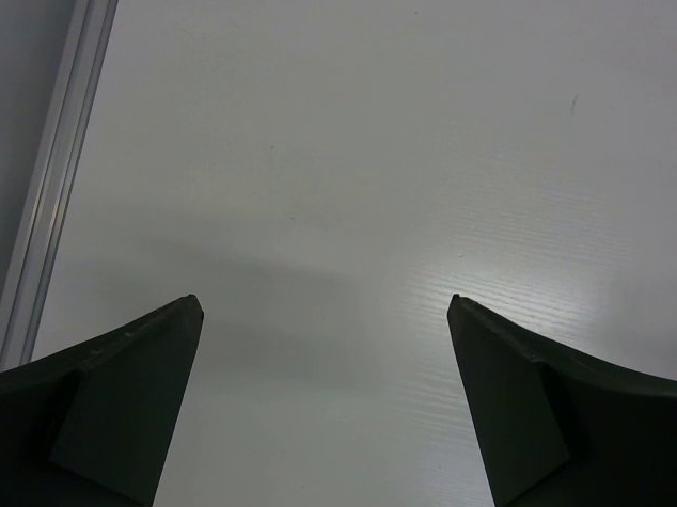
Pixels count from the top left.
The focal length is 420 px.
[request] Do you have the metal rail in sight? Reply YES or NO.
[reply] YES
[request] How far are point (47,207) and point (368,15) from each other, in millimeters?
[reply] 273 millimetres
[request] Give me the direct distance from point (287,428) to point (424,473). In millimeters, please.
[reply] 95 millimetres
